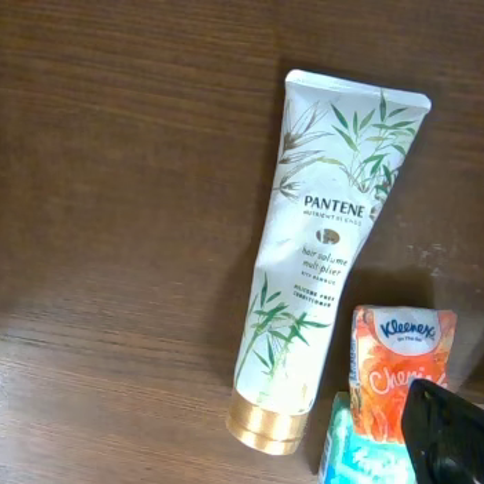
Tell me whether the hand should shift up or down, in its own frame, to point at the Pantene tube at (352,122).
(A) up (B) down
(A) up
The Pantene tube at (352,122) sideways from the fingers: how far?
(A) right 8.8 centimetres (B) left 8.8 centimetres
(A) right 8.8 centimetres
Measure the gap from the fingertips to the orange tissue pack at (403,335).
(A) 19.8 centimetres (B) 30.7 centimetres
(A) 19.8 centimetres
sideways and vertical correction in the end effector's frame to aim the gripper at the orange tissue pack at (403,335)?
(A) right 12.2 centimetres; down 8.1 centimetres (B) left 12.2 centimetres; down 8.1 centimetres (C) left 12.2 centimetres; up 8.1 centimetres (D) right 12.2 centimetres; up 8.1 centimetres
(A) right 12.2 centimetres; down 8.1 centimetres
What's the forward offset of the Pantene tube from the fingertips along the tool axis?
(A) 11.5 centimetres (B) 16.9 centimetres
(B) 16.9 centimetres
